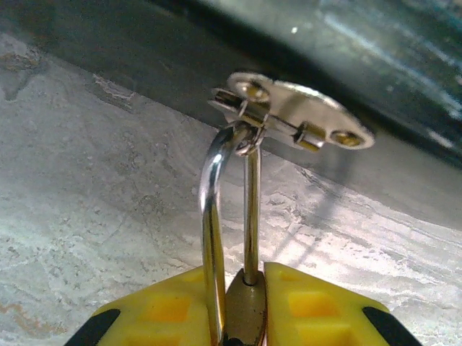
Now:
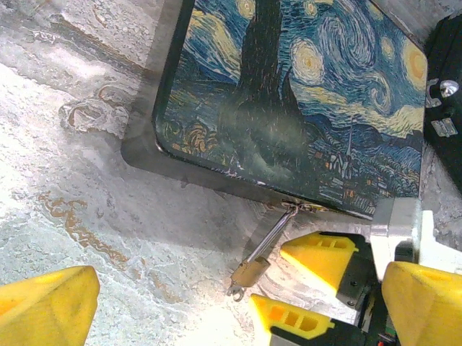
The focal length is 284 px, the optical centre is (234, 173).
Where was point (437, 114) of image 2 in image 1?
out of view
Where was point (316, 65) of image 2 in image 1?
out of view
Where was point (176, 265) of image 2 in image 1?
[36, 265]
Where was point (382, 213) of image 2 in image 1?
moved
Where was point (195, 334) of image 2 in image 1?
out of view
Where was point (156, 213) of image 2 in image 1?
out of view
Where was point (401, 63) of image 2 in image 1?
out of view
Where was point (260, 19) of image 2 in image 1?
out of view
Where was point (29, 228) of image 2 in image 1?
out of view
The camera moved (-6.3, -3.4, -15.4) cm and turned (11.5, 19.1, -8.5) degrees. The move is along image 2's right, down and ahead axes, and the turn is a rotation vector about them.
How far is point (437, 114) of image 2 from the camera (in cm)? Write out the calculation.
In image 1: out of view, so can't triangulate
Depth ~ 38.5 cm
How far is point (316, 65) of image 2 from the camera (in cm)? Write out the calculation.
In image 1: out of view, so can't triangulate
Depth ~ 19.2 cm
